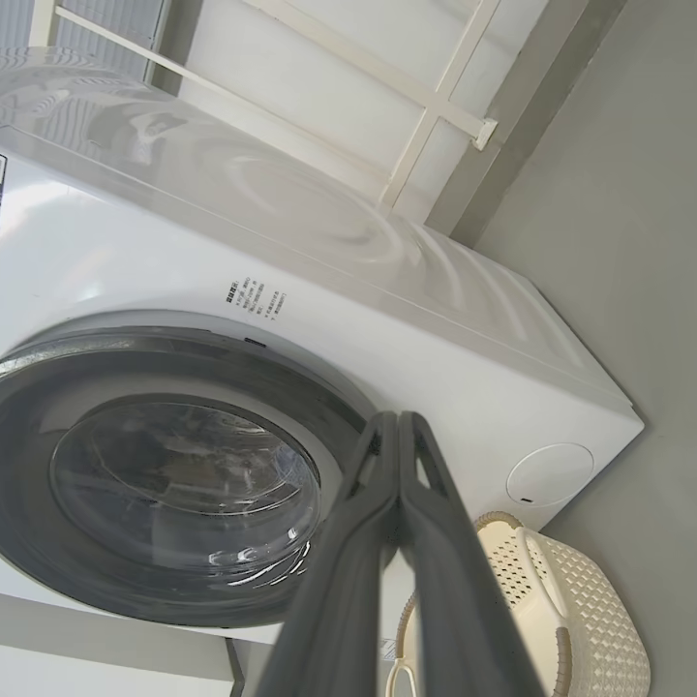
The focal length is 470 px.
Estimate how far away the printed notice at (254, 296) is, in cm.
37.9
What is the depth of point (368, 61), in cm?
93.3
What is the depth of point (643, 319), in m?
0.594
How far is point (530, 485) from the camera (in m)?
0.543
